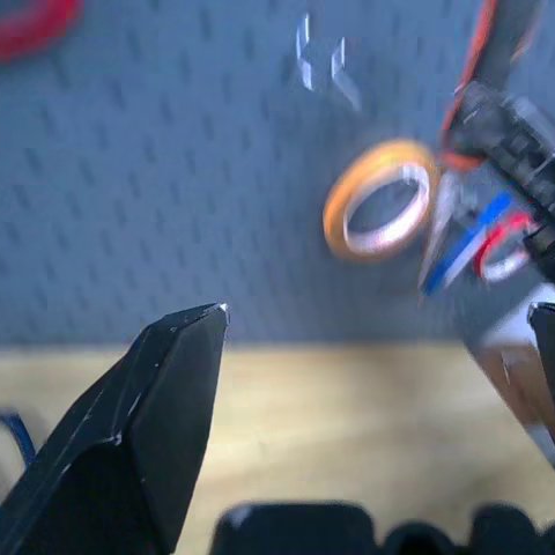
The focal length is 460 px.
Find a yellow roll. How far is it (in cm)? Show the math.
Pixel: (331, 227)
Edges: (333, 253), (429, 149)
Apparent size = sqrt((429 - 333)^2 + (253 - 149)^2) = 142 px
Real size: about 11.6 cm
Depth = focal length * real size / apparent size = 460 * 11.6 / 142 = 37.6 cm
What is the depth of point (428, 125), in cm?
34.4
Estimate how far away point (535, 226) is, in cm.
18.2
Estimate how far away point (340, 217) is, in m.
0.357
